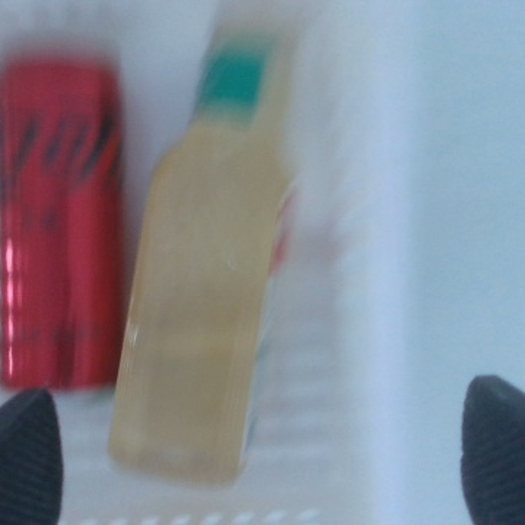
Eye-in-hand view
[request] Tapping the red can located at x=59, y=219 on its left edge sends it which way, away from the centre or toward the centre of the image?
[reply] Toward the centre
[request] If a laser dot intended for the red can located at x=59, y=219 fell on the yellow bottle located at x=203, y=315, would the dot be off to the right or left of where it should be?
[reply] Right
[request] Picture a shutter sliding up over the image from the bottom. Which gets covered first: the red can located at x=59, y=219 or the yellow bottle located at x=203, y=315?
[reply] The yellow bottle
